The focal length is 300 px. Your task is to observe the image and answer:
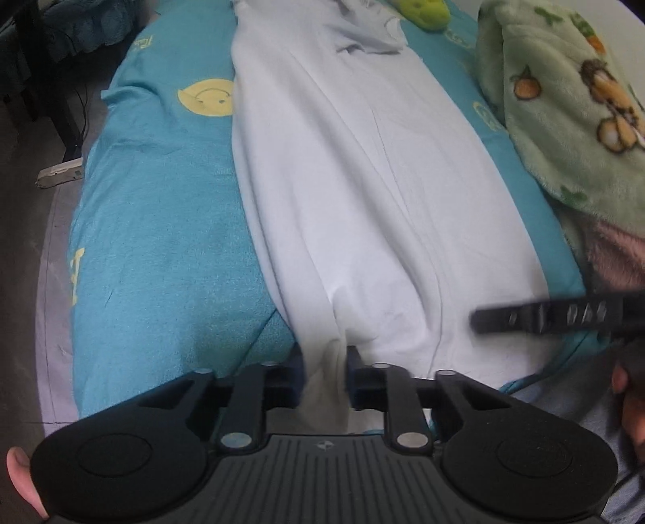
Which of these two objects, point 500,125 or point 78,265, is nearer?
point 78,265

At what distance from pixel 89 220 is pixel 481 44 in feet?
2.146

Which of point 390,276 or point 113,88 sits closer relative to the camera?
point 390,276

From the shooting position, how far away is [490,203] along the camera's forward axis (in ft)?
0.837

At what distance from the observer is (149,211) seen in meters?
0.187

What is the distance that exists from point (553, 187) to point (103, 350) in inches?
20.69

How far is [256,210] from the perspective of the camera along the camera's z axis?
189 millimetres

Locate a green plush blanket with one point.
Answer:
(564, 101)

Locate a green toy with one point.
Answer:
(422, 10)

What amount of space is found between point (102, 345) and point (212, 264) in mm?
98

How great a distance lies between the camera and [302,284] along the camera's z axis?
166 mm

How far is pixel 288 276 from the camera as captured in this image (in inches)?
6.53

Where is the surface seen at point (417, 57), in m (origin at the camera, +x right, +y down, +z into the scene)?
(0.136, -0.335, 0.347)

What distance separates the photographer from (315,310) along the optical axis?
164mm

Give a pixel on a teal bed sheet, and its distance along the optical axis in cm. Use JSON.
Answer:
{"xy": [169, 225], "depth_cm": 18.6}

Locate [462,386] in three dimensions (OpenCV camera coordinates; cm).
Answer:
(4.4, 3.5, 8.7)

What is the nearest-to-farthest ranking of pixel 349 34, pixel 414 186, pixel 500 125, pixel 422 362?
pixel 422 362
pixel 414 186
pixel 349 34
pixel 500 125

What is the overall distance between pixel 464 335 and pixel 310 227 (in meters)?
0.129

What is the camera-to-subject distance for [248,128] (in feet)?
0.637

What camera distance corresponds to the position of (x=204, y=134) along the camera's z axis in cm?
21.1
